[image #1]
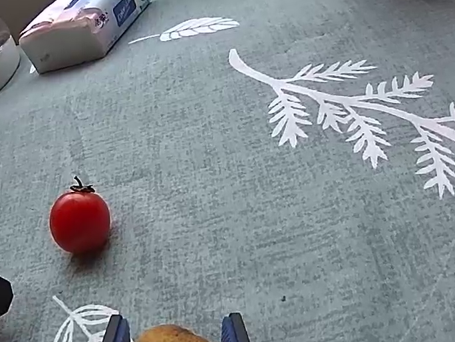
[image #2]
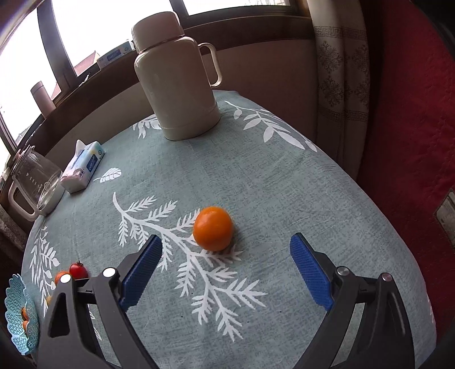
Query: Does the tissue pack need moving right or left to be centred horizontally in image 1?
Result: right
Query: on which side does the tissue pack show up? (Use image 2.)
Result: left
